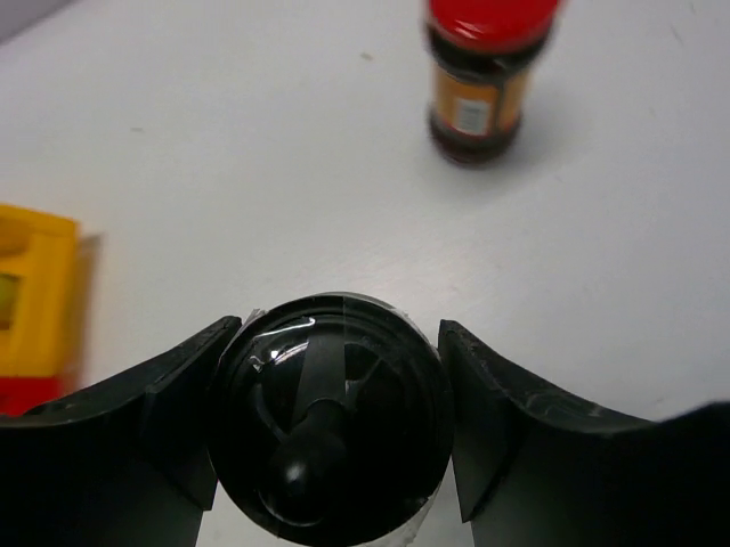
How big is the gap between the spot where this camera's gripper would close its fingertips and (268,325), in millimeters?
44

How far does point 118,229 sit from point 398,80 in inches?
10.26

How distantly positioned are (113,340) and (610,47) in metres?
0.442

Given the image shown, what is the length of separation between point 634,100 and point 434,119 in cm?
15.3

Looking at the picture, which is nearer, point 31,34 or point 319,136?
point 319,136

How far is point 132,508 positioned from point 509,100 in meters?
0.271

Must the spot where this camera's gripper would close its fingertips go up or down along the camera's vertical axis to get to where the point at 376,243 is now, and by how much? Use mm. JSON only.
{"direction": "up", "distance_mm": 42}

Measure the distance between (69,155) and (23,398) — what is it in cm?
21.3

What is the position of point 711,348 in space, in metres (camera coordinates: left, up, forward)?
(-0.223, -0.044, 0.278)

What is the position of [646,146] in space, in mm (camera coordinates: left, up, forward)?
(-204, 93, 312)

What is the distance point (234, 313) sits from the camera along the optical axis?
0.337 meters

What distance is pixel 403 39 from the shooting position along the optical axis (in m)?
0.363

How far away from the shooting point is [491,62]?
219 mm

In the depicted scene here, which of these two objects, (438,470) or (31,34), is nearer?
(438,470)

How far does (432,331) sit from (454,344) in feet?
0.656

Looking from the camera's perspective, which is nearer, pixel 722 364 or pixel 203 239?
pixel 722 364

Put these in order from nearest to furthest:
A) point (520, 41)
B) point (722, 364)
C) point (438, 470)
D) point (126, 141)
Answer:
point (438, 470) < point (520, 41) < point (722, 364) < point (126, 141)

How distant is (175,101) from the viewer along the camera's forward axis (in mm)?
388

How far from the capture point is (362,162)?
1.135 ft

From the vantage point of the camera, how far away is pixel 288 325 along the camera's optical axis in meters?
0.108

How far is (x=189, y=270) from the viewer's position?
13.81 inches

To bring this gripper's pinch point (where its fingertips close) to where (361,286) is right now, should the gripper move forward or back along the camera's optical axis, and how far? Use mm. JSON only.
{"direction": "forward", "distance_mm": 175}

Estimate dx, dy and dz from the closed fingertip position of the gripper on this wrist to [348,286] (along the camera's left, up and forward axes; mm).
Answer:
(0, 10, 177)

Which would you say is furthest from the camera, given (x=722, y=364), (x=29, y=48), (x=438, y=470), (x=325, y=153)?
(x=29, y=48)

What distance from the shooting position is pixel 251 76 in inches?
14.97

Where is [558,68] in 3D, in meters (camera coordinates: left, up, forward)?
(-0.153, 0.158, 0.335)

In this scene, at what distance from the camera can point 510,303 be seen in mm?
305
